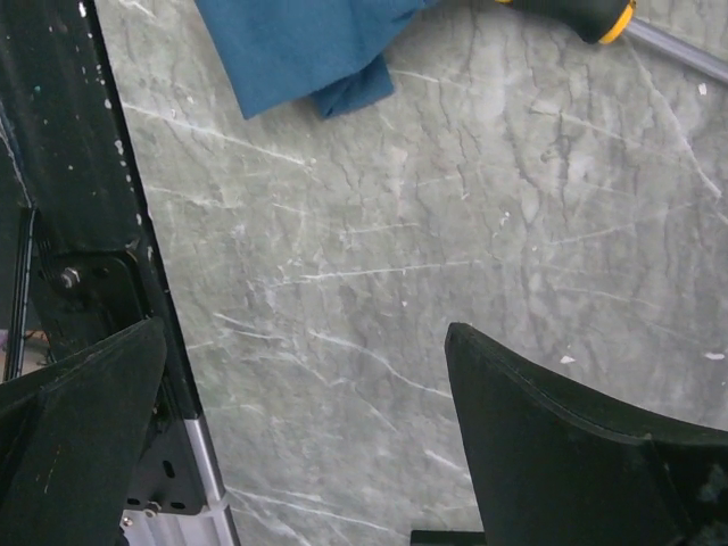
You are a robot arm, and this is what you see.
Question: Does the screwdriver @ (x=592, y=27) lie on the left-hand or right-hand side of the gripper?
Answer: Right.

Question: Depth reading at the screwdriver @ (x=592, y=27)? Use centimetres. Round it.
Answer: 18 centimetres.

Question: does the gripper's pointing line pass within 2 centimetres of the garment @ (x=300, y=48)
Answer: Nope.

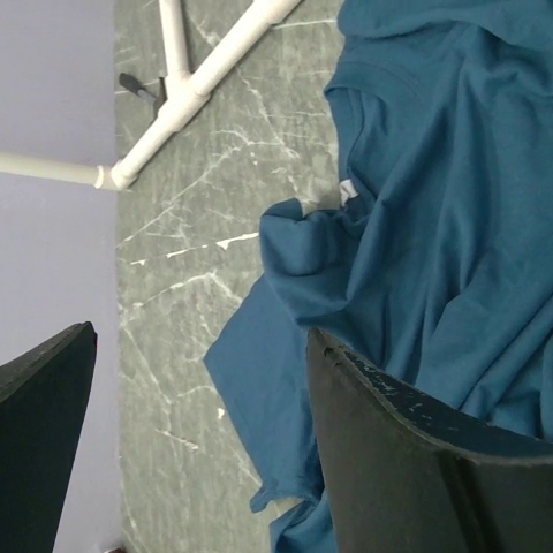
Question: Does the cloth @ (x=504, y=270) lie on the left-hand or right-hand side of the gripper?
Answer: Right.

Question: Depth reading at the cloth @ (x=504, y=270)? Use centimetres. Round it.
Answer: 28 centimetres.

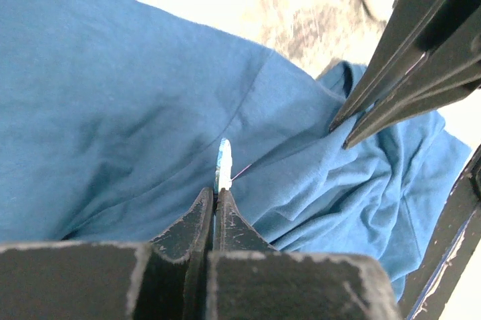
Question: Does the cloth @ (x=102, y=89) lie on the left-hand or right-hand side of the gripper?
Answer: Left.

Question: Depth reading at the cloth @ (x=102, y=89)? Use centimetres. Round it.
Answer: 19 centimetres.

